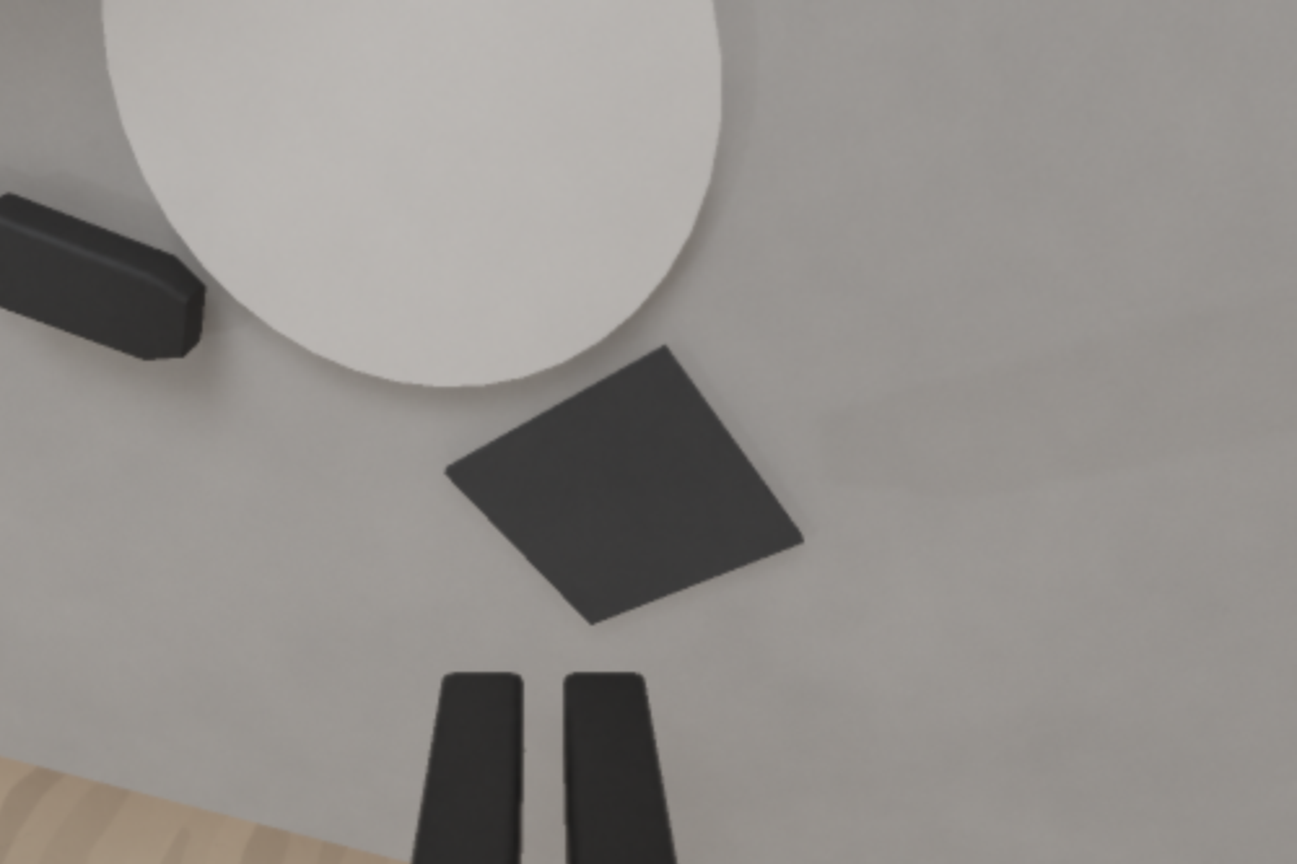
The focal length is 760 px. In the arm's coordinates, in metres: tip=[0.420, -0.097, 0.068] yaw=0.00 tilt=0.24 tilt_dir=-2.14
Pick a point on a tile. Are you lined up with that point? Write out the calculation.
Tile: at (626, 491)
Going straight down, the gripper lands at: (571, 517)
Gap right in the picture ≈ 0.010 m
Gap up in the picture ≈ 0.008 m
Picture right, in the arm's axes = (cos(yaw), sin(yaw)) = (cos(0.00), sin(0.00)) = (1.000, 0.000)
Picture up, in the arm's axes = (-sin(yaw), cos(yaw)) = (0.000, 1.000)
Move = gap right * picture right + gap up * picture up = 0.010 * (1.000, 0.000) + 0.008 * (0.000, 1.000) = (0.010, 0.008) m
Target = tip + move = (0.420, -0.097) + (0.010, 0.008) = (0.430, -0.089) m
Distance to move = sqrt(0.010^2 + 0.008^2) = 0.013 m
Lined up (within 0.02 m)? 0.013 < 0.02, so yes
